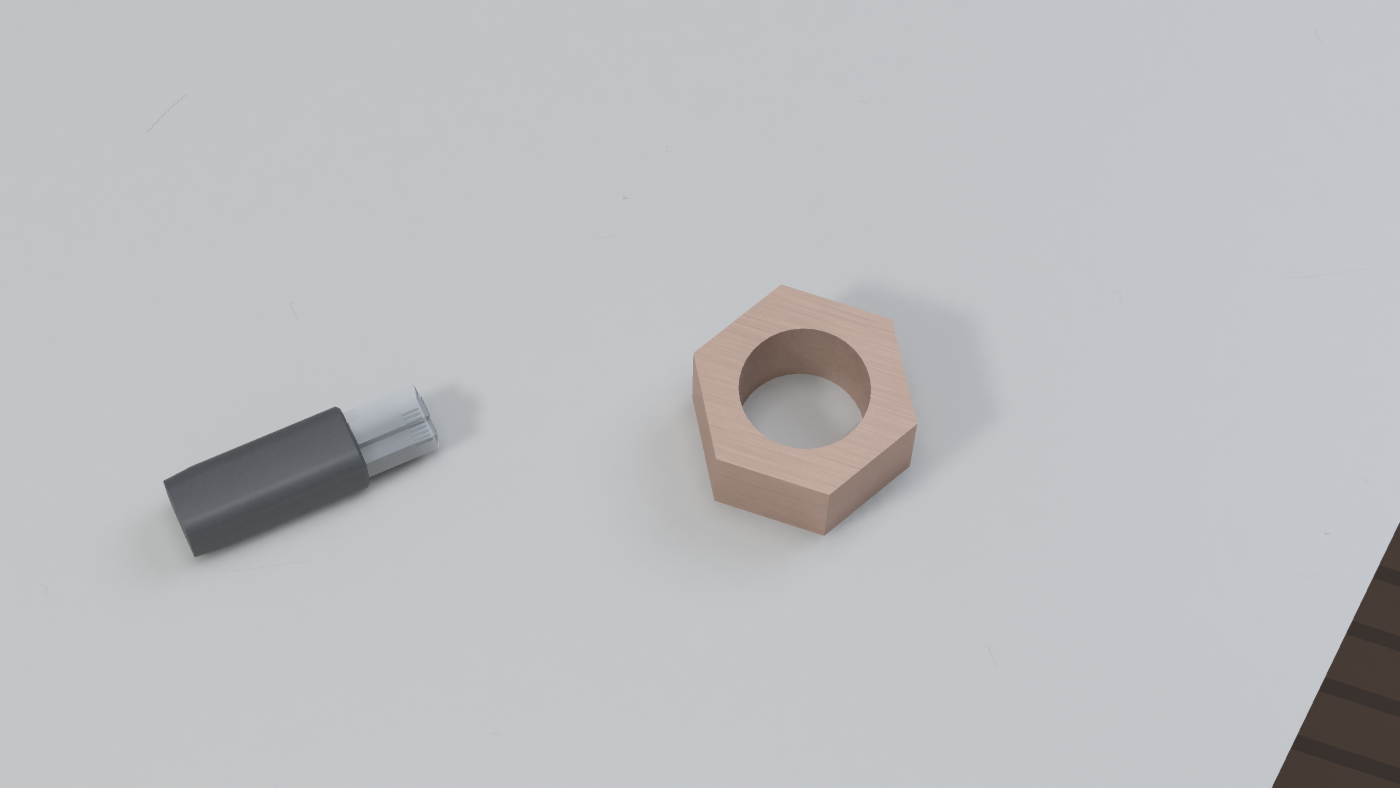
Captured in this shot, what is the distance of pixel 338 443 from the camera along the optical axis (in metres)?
0.647

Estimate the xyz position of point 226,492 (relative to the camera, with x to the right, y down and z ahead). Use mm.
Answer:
(-89, 18, 642)

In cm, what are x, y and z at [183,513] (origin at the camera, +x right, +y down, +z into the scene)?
(-9.7, 2.2, 64.1)

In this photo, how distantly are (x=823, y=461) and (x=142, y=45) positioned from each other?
0.171 metres

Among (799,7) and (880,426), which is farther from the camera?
(799,7)

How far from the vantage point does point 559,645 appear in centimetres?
64.5

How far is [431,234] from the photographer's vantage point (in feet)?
2.233

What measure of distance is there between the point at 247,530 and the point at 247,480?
1.0cm

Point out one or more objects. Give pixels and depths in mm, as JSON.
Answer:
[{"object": "plug", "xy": [297, 469], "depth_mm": 644}]

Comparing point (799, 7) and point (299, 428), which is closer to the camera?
point (299, 428)

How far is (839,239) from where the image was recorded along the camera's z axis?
68.1 centimetres

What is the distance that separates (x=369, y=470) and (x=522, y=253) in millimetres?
57

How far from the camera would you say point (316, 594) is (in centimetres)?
64.9

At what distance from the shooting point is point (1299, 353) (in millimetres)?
672

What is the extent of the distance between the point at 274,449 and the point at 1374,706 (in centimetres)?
100.1

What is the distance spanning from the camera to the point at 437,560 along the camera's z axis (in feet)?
2.138

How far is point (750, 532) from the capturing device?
655mm
